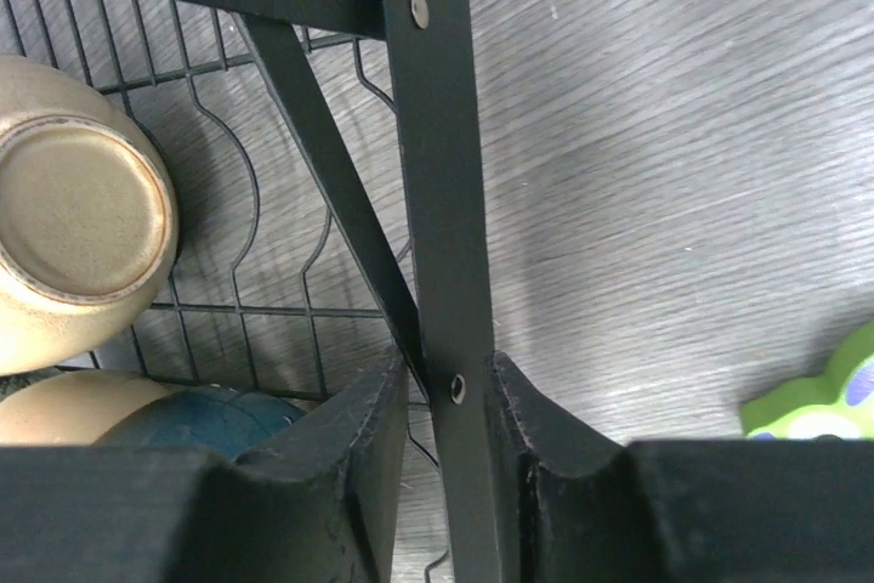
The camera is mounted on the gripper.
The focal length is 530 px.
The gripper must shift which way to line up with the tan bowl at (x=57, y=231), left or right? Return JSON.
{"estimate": "left"}
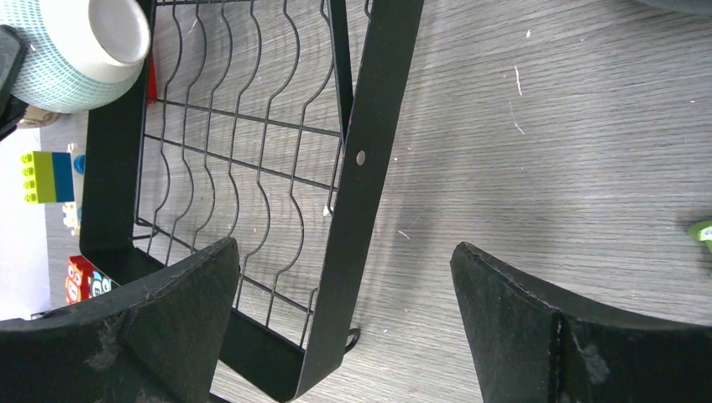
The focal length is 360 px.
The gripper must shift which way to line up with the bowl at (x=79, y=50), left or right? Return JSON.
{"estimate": "left"}
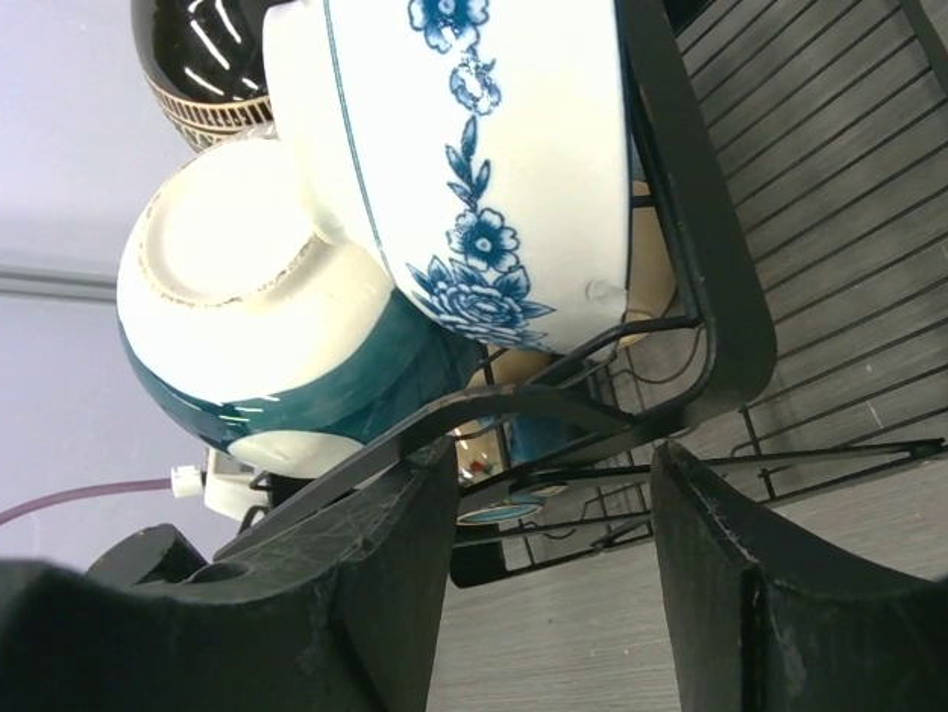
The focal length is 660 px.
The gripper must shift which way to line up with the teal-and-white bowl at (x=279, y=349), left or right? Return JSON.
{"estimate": "left"}
